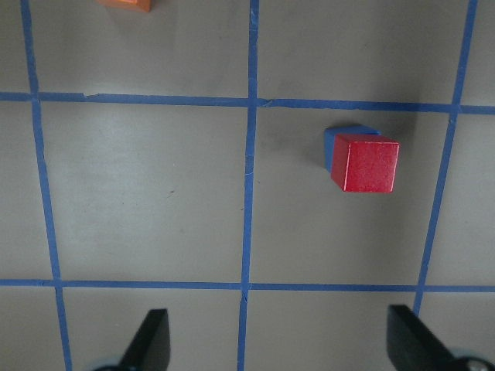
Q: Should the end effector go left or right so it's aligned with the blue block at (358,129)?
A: Right.
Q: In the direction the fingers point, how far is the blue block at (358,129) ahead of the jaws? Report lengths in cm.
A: 24.9cm.
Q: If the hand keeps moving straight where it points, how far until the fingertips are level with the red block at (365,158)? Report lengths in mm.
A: 189mm.
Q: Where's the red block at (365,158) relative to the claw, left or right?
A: Right.
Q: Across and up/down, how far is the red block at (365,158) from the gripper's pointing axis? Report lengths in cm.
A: 9.8cm to the right and 6.3cm up.
